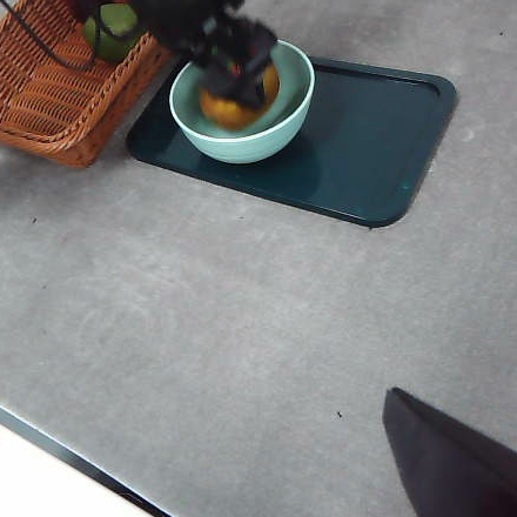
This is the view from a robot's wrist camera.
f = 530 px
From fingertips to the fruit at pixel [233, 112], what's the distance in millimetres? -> It's 356 mm.
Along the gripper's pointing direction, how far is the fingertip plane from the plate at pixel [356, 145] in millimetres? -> Something like 356 mm.
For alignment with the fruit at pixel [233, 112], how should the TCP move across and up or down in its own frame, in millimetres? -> Go 36 mm right and 43 mm up.
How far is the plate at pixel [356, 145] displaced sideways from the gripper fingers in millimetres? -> 141 mm right, roughly.
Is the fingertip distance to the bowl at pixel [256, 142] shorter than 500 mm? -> Yes
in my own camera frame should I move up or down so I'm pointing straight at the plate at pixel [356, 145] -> Up, in the image.
